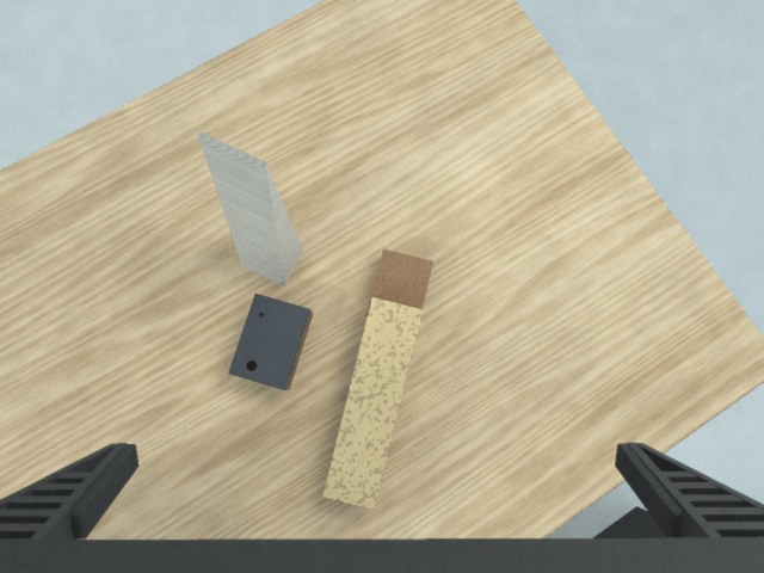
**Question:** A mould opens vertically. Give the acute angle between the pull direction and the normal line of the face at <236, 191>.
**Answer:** 79°.

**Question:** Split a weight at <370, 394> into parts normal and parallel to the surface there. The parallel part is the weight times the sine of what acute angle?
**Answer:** 9°.

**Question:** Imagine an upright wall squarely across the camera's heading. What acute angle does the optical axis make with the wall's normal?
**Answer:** 79°.

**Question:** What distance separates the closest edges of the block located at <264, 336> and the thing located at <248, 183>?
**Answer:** 16 mm.

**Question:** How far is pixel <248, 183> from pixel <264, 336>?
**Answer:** 161 mm.

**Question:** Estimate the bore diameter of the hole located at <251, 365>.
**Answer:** 9 mm.

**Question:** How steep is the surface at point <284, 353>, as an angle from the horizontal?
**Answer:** 0°.

